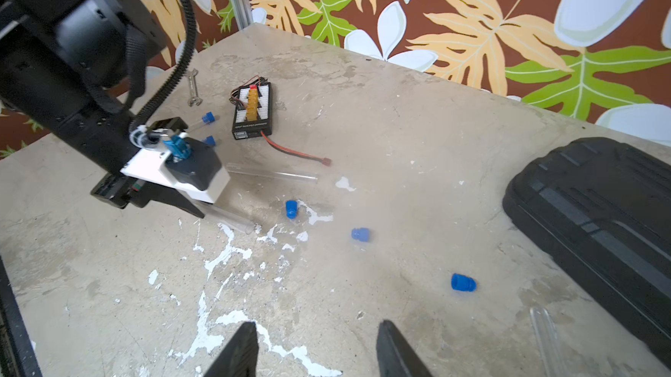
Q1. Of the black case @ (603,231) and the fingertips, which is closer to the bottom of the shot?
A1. the fingertips

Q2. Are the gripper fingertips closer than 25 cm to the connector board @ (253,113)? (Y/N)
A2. N

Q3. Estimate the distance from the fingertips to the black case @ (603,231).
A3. around 29.7 cm

